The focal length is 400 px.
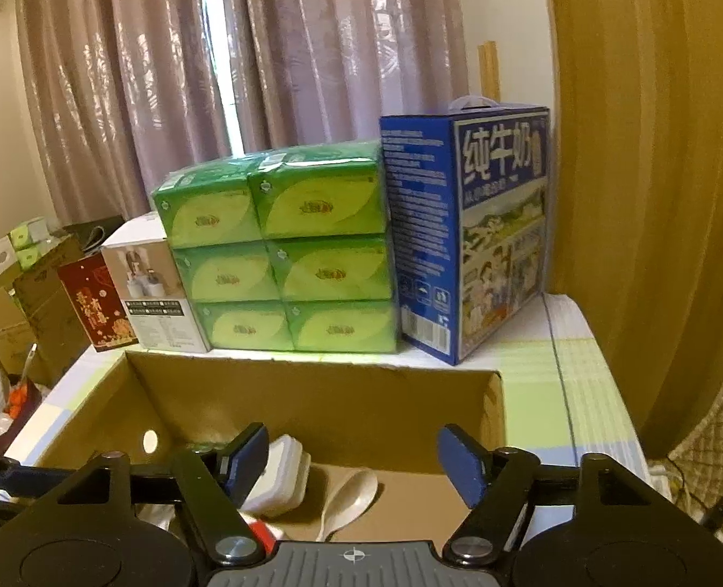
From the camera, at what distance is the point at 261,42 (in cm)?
107.8

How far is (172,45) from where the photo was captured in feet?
3.581

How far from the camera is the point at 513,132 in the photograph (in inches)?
15.43

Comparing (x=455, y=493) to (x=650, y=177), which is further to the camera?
(x=650, y=177)

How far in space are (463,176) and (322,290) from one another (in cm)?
19.7

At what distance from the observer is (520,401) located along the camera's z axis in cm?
38.9

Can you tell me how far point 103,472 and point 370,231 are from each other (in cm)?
35.3

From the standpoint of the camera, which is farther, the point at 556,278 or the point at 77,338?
the point at 77,338

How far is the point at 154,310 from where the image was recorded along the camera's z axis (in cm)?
49.9

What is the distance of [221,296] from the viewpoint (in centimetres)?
47.3

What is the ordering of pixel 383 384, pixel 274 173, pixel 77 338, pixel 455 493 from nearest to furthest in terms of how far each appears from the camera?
pixel 383 384
pixel 455 493
pixel 274 173
pixel 77 338

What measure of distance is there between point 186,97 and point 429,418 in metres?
1.359

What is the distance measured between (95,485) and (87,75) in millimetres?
1727

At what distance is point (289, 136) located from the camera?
125.0 cm

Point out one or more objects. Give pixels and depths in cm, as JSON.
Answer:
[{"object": "spoon", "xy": [349, 501], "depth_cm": 31.1}]

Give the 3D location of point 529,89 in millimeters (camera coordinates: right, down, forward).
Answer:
(257, -321, 527)

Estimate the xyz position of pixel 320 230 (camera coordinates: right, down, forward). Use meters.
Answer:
(-0.042, -0.065, 0.409)

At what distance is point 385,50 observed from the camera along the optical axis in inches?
41.76
